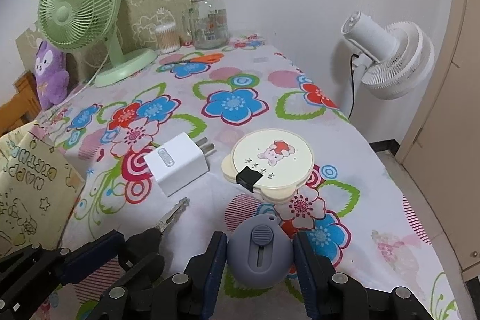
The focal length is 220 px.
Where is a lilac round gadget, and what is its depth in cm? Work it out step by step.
Location: (260, 252)
Endpoints: (230, 271), (286, 235)
Apparent size = sqrt((286 - 230)^2 + (271 - 235)^2) = 67 px
Actual size: about 3.7 cm
Distance = focal length * actual size / apparent size = 220 * 3.7 / 67 = 12.1 cm
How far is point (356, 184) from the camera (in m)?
0.175
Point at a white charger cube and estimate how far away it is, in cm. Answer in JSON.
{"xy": [178, 161], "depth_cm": 16.3}
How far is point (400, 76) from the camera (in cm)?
40.7
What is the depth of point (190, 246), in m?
0.146
